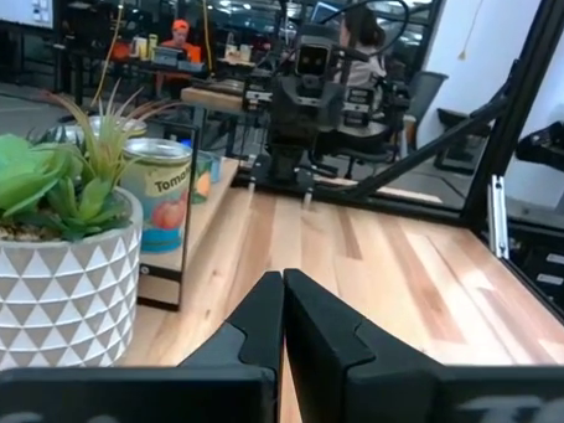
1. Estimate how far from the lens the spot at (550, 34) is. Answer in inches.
Its depth is about 26.5 inches.
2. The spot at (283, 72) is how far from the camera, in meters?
It's roughly 0.589 meters from the lens.
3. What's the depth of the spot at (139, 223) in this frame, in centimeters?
It's 27.8 centimeters away.
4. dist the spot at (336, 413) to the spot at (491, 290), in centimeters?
Roughly 56.8 centimeters.
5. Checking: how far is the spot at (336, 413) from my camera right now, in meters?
Around 0.065 meters.
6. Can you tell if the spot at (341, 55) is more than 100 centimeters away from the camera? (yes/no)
No
